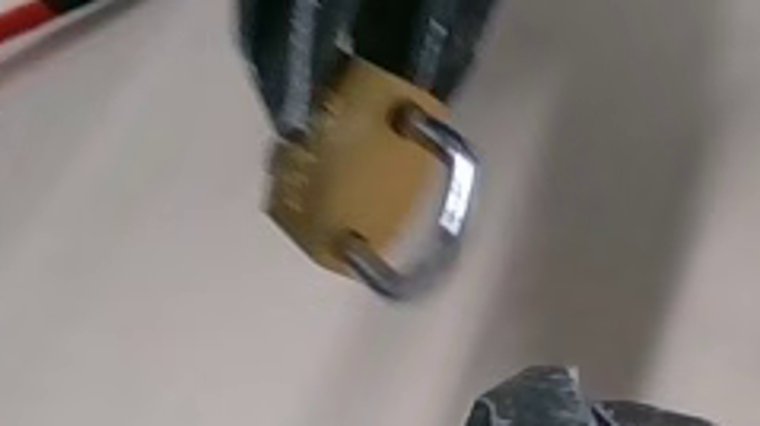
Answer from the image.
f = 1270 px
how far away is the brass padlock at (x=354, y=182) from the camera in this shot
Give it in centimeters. Estimated at 15.5 centimeters.
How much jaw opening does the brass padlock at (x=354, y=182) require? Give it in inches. 0.9 inches or so.
